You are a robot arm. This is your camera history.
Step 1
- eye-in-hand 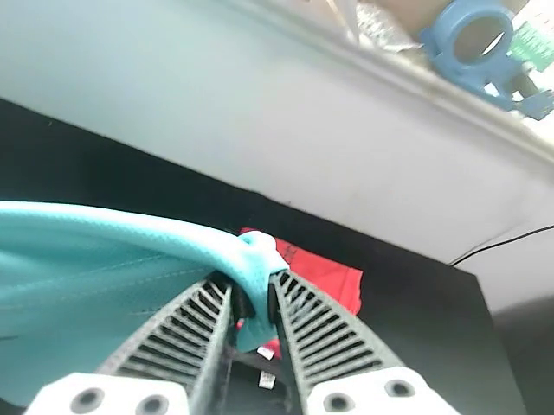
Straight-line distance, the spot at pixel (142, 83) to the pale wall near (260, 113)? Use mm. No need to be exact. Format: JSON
{"answer_mm": 148}
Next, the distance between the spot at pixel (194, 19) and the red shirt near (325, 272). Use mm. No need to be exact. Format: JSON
{"answer_mm": 335}
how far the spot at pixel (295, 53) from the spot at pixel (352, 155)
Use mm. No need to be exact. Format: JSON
{"answer_mm": 153}
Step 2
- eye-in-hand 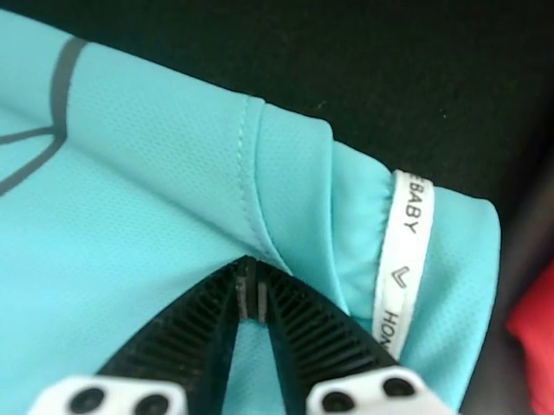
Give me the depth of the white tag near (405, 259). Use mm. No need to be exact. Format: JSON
{"answer_mm": 110}
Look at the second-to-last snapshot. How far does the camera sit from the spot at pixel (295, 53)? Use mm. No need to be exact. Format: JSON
{"answer_mm": 428}
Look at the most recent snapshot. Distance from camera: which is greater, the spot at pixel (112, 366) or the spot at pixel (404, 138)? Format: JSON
{"answer": "spot at pixel (404, 138)"}
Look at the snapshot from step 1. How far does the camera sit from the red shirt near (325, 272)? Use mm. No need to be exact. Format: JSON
{"answer_mm": 508}
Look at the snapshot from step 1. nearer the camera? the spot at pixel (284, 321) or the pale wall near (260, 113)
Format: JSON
{"answer": "spot at pixel (284, 321)"}
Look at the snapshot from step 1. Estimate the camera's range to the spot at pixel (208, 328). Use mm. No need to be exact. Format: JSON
{"answer_mm": 98}
